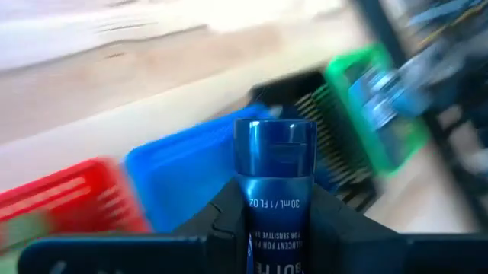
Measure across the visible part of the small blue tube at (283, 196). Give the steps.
Actual size ~ 2.1 cm
Edges: (245, 196), (310, 196)
Size in pixels = 310 - 245 = 65 px
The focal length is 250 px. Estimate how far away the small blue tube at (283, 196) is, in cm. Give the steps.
Distance from the camera = focal length * actual size / size in pixels = 250 * 2.1 / 65 = 8.1 cm
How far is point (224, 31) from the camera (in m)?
0.277
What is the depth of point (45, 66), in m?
0.189
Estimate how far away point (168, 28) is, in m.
0.247
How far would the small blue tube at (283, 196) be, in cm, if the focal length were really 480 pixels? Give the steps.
Distance from the camera = focal length * actual size / size in pixels = 480 * 2.1 / 65 = 15.5 cm
